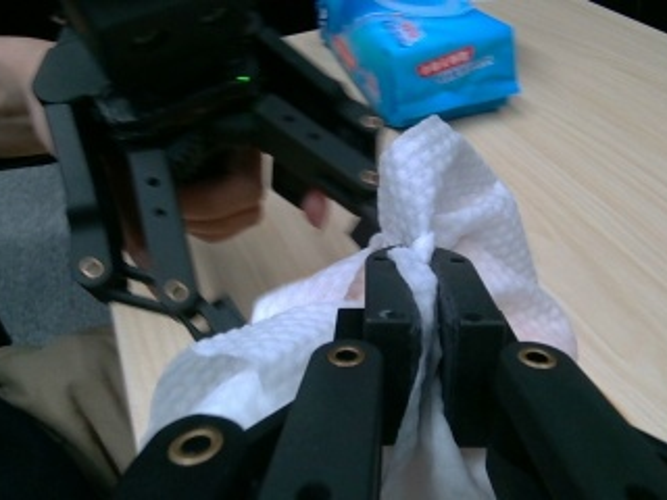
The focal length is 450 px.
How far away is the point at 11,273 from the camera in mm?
1174

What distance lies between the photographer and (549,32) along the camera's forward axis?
1.600 feet

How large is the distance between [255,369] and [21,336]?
3.878 feet

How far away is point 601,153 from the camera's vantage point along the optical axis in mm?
336

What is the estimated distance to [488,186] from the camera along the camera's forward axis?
0.135m

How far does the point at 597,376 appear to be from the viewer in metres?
0.216

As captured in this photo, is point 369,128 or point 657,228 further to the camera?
point 657,228

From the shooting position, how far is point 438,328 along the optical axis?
8.6 cm

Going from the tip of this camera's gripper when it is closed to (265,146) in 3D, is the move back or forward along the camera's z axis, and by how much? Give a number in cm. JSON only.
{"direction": "forward", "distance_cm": 4.6}

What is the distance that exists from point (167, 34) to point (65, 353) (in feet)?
0.940

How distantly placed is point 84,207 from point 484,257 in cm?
11.4

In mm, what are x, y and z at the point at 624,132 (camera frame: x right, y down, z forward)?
(238, -97, 352)

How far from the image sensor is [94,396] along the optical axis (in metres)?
0.315

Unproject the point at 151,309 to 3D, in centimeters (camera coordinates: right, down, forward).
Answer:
(-5.0, 1.6, 13.0)

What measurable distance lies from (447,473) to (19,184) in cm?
165.1

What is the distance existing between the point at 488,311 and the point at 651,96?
433 mm

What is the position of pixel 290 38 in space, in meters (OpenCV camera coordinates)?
(-0.046, -0.233, 0.504)

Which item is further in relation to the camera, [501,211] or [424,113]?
[424,113]

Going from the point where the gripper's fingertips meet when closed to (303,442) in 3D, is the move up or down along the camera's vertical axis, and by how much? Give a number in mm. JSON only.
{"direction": "down", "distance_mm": 16}

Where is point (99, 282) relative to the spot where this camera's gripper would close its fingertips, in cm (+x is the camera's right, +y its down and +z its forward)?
(-7.8, 0.2, 1.1)

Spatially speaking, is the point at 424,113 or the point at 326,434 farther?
the point at 424,113

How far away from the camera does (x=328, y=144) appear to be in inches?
5.81

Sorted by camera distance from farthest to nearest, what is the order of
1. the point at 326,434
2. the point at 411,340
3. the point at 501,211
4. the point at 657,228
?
1. the point at 657,228
2. the point at 501,211
3. the point at 411,340
4. the point at 326,434

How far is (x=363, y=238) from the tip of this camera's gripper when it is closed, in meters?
0.047

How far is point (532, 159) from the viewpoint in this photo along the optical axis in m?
0.335

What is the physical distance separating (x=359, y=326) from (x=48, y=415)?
0.302 metres

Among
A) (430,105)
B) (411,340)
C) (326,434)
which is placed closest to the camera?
(326,434)
